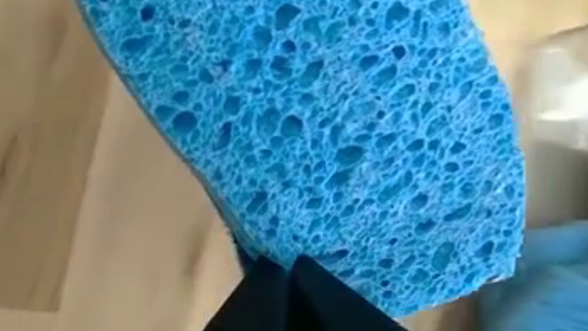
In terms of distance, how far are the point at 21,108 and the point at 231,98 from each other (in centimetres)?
8.3

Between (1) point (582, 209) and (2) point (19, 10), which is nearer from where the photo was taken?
(2) point (19, 10)

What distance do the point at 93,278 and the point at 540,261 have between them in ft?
0.61

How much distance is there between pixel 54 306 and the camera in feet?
0.50

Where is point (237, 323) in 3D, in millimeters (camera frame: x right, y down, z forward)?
(-8, 22, 73)

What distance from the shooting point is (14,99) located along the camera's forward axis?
0.14 m

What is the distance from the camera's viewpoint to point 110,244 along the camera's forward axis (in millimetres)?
162

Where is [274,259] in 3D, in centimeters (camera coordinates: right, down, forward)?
(-0.4, 1.8, 10.2)

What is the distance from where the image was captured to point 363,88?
103mm

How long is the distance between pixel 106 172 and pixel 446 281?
0.333 ft

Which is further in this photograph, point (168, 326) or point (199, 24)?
point (168, 326)

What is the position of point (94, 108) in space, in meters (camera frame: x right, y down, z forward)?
(-0.060, -0.017, 0.158)

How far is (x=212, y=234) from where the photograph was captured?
0.594 feet

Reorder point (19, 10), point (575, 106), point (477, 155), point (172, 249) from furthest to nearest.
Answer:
point (575, 106) → point (172, 249) → point (19, 10) → point (477, 155)

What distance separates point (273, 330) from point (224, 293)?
4.58 inches

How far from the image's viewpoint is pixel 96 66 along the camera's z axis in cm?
15.7

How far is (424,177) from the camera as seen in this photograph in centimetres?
11.1

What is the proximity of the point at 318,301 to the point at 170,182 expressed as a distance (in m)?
0.10

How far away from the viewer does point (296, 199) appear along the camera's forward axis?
0.338 ft

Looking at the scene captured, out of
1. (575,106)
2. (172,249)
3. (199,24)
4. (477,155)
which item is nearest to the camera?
(199,24)

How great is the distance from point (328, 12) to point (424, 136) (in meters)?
0.03

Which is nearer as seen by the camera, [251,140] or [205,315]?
[251,140]

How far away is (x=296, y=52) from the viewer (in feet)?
0.32
